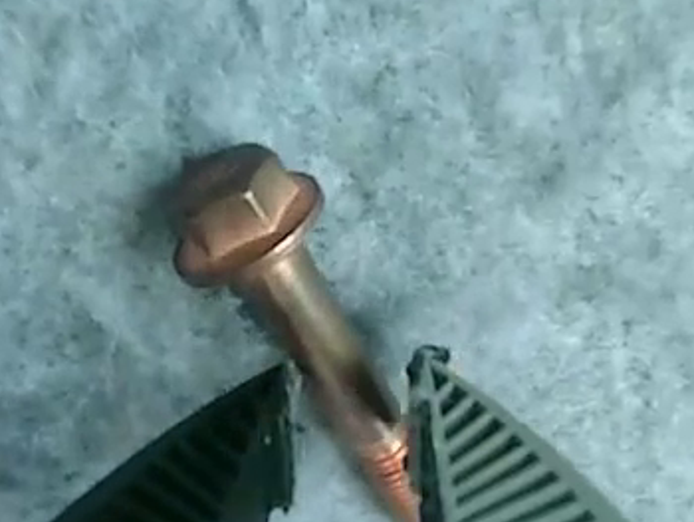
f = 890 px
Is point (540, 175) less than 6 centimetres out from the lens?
no
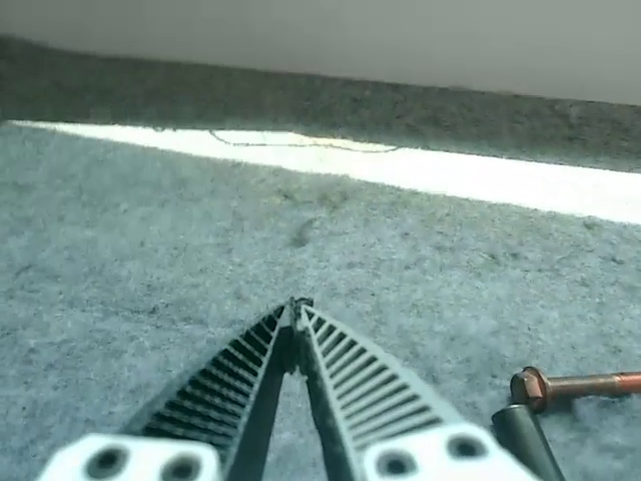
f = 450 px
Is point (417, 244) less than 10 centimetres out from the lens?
no
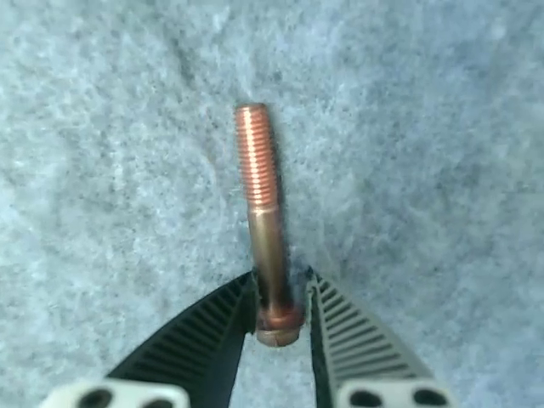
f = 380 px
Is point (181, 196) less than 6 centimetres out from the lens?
no
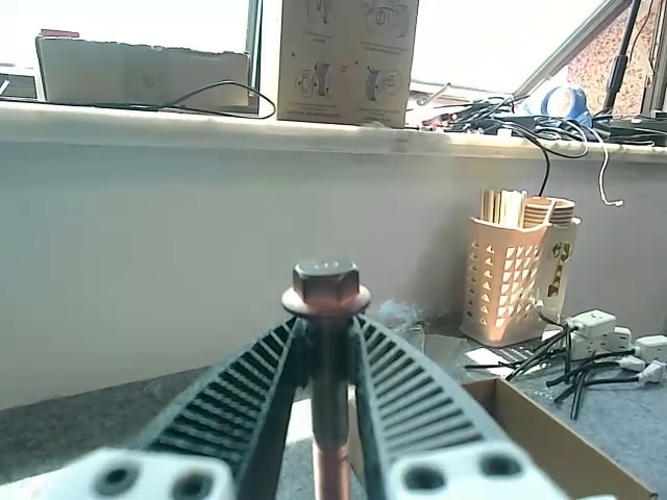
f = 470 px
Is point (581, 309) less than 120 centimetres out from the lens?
yes
